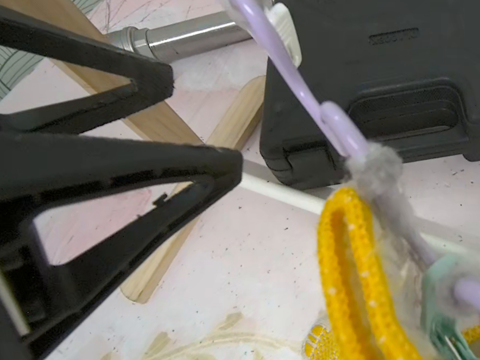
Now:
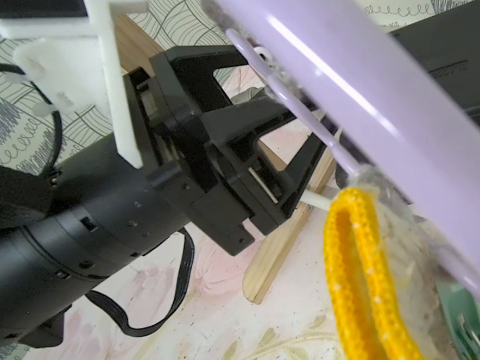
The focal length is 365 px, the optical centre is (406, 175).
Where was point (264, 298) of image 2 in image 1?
[151, 295]
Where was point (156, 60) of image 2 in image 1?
moved
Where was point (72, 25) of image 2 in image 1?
moved
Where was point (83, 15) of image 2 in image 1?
moved
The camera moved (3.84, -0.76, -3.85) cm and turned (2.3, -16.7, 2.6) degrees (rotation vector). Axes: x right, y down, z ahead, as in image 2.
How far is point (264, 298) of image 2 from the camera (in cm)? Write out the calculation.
Same point in image 1: (151, 295)
Lens distortion: small, but non-square pixels can throw off triangulation
Estimated depth ≈ 37.9 cm
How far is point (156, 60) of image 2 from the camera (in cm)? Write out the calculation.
Same point in image 1: it moved, so can't triangulate
Estimated depth ≈ 20.3 cm
